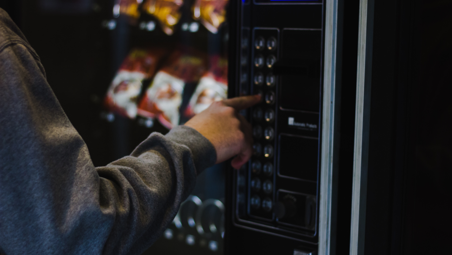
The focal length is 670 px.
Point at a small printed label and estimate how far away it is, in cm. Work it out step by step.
Position in the image: (301, 124)
Opposite edges: (288, 121), (316, 128)
Span in the image = √((316 - 288)² + (128 - 121)²) = 29 px
Physical span ≈ 4.0 cm
Distance = focal length · physical span / span in the image = 670 · 4.0 / 29 = 92.4 cm
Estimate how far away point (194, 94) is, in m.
1.405
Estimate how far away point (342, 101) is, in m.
0.822
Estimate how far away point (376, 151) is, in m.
0.794
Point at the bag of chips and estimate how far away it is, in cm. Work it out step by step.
Position in the image: (172, 86)
Opposite edges: (152, 116), (194, 51)
Span in the image = √((194 - 152)² + (116 - 51)²) = 77 px
Physical span ≈ 16.9 cm
Distance = focal length · physical span / span in the image = 670 · 16.9 / 77 = 147.1 cm
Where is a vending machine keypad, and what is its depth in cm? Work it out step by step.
Position in the image: (263, 124)
Opposite edges: (261, 219), (265, 28)
Span in the image = √((265 - 261)² + (219 - 28)²) = 191 px
Physical span ≈ 28.2 cm
Distance = focal length · physical span / span in the image = 670 · 28.2 / 191 = 98.9 cm
